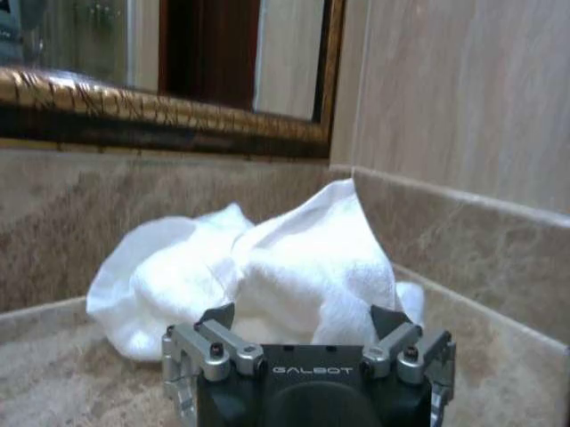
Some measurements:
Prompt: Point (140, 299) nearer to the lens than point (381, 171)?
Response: yep

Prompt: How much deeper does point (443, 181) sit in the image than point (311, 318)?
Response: The gap is 9.9 inches.

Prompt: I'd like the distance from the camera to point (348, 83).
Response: About 21.2 inches.

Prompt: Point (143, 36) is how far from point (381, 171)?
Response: I get 54.5 inches.

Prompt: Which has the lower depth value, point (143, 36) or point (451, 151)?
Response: That would be point (451, 151).

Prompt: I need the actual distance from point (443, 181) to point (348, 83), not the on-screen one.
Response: ~8.4 inches

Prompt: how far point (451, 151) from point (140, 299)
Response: Estimated: 17.5 inches.

